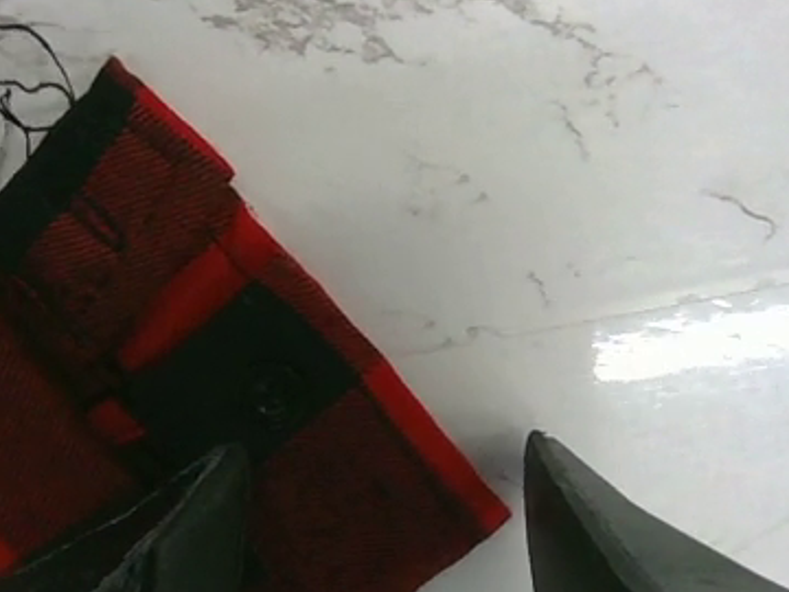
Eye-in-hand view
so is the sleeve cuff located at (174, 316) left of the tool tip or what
yes
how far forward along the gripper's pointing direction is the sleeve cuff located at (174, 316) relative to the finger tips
about 16 mm
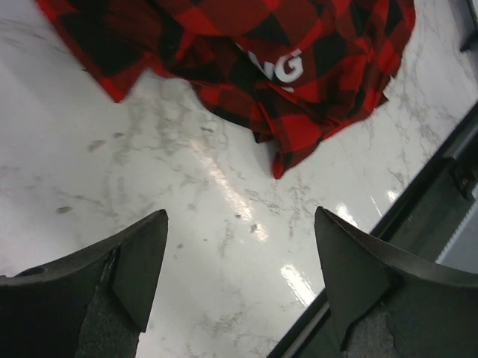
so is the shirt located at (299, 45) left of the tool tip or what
no
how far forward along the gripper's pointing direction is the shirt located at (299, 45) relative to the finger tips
about 155 mm
